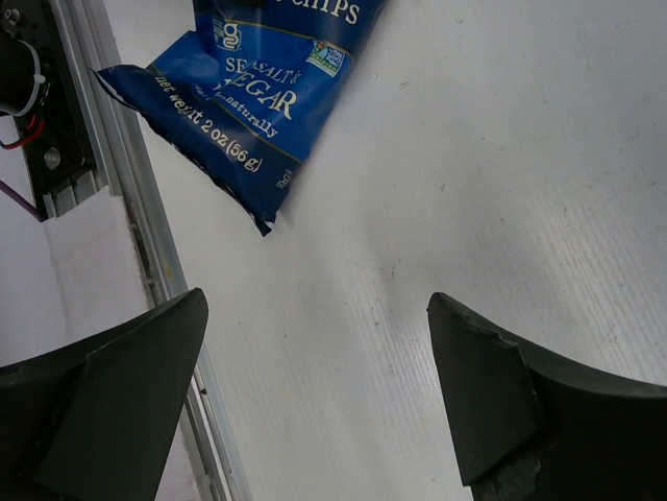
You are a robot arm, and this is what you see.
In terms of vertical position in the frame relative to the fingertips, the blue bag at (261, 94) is further up.
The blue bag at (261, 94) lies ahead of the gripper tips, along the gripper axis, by 5.6 inches.
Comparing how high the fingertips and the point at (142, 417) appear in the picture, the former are higher.
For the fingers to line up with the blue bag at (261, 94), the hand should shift 1.5 inches left.
